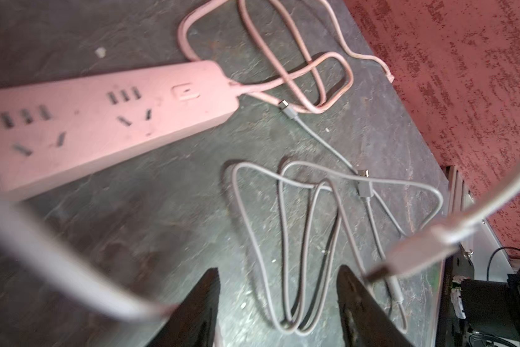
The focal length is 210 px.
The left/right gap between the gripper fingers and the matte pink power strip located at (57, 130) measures 4.3 inches left.
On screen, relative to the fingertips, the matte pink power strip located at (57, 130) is higher.
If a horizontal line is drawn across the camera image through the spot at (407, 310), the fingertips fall above it.
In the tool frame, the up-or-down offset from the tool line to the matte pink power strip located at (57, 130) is 2.0 inches up.
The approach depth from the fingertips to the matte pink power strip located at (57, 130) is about 1.5 inches.
